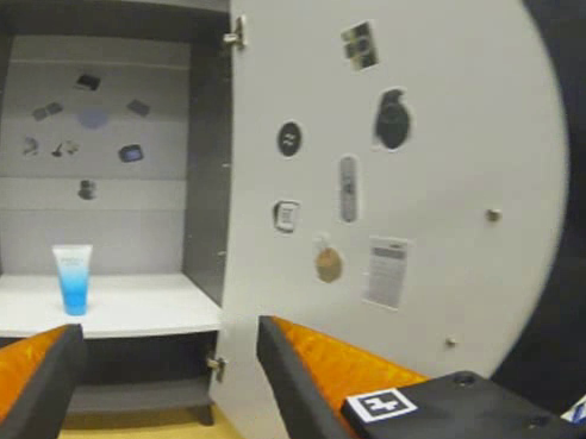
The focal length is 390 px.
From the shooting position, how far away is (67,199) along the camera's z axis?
0.703 metres

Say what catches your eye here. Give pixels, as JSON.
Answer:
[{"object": "open door", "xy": [387, 145]}]

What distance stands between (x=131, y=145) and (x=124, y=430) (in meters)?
0.651

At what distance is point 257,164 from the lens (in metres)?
0.488

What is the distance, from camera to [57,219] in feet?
2.293

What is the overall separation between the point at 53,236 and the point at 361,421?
799 millimetres

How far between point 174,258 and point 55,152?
378mm

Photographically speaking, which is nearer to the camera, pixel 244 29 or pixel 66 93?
pixel 244 29

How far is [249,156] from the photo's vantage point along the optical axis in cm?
50.3

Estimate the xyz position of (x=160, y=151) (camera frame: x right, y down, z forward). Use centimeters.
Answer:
(-28.4, -17.0, 79.9)

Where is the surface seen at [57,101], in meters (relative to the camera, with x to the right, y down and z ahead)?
(-0.468, -0.281, 0.656)

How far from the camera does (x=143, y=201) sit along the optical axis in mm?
795

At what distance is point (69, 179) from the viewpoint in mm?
699

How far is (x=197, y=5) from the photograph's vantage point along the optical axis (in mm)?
500

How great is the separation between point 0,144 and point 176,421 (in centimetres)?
70.9

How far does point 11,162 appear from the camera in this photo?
62.3cm

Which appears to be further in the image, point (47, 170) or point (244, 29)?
point (47, 170)
